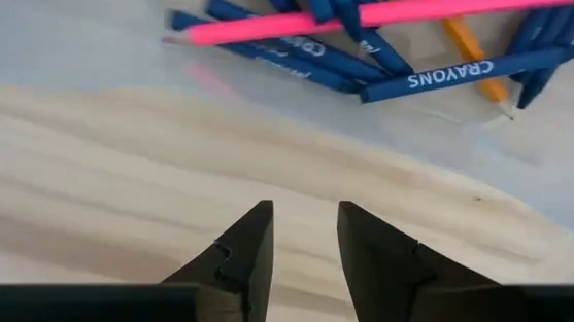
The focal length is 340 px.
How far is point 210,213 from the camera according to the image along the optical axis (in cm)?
18.4

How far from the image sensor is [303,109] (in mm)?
162

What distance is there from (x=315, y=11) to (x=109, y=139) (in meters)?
0.118

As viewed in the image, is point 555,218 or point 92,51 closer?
point 92,51

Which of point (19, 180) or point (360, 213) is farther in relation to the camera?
point (19, 180)

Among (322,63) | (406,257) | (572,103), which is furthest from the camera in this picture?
(572,103)

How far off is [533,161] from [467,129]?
0.137 ft

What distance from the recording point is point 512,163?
0.175 m

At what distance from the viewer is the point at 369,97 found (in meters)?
0.138

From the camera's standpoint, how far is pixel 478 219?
0.618ft

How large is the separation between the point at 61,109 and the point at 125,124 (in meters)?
0.032

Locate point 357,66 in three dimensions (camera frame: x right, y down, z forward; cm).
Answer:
(3.0, -4.0, 14.2)

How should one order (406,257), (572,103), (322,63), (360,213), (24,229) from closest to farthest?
1. (406,257)
2. (360,213)
3. (322,63)
4. (572,103)
5. (24,229)

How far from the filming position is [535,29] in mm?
140

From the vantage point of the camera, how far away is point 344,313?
21.4 cm

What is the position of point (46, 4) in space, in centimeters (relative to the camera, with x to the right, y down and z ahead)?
(-10.5, -6.9, 14.1)

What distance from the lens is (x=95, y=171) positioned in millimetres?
173

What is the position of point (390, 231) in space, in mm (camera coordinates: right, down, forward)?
(25, 17, 82)

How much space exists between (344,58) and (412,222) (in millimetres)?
102

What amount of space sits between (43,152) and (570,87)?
0.261 meters

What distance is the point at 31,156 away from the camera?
0.555 ft

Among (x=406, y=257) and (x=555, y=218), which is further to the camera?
(x=555, y=218)

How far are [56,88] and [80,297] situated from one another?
15.9 cm
